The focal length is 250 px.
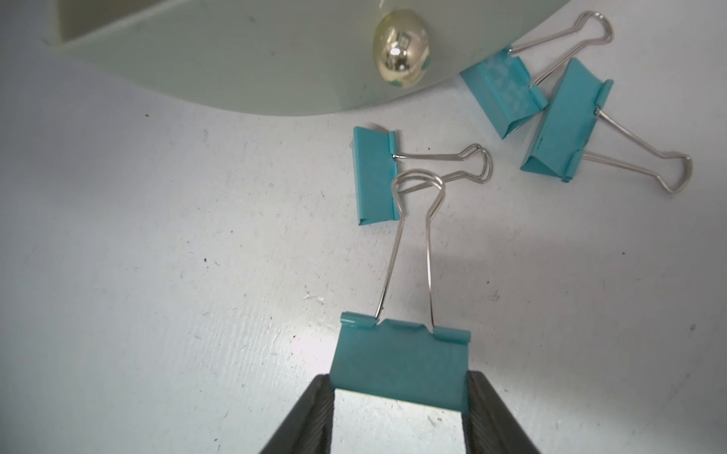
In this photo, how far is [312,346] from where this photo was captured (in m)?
0.154

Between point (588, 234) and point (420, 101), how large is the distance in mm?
112

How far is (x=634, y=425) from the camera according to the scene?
12.1 centimetres

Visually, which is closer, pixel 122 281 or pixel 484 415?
pixel 484 415

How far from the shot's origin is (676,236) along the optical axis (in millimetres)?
122

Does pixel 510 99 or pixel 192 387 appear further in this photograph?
pixel 192 387

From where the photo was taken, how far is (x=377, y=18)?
8.1cm

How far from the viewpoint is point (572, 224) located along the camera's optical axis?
0.429 feet

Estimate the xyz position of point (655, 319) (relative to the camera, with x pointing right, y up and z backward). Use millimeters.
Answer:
(134, -38, -122)

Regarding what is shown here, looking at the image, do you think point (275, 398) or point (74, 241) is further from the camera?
point (74, 241)

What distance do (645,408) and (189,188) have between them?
0.935ft

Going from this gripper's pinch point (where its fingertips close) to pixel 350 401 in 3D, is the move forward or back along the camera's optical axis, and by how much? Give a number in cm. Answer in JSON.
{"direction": "forward", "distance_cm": 5.3}

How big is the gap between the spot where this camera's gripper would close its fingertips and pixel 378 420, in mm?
68

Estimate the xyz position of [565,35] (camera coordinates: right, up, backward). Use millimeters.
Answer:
(102, 102, -138)

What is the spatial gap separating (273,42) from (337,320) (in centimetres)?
12.7

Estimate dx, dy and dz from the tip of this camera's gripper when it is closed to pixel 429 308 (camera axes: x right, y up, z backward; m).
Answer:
(0.025, 0.013, -0.047)

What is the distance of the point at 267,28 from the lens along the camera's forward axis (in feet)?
0.246

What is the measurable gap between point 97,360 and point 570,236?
0.314 m

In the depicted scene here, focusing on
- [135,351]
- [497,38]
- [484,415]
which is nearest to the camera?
[484,415]

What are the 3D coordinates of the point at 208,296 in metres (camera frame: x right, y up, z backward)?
(-0.112, -0.038, -0.169)

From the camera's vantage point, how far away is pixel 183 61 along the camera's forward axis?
80 mm

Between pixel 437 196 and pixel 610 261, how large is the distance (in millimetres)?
90

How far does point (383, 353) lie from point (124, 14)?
0.114 metres

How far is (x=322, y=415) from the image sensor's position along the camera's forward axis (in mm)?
75

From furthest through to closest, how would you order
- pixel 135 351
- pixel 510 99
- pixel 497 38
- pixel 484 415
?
pixel 135 351 > pixel 510 99 > pixel 497 38 > pixel 484 415

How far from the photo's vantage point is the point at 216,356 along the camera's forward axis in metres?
0.165

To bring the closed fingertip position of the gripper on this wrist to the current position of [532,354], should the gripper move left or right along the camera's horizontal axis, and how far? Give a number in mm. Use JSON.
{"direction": "right", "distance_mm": 75}
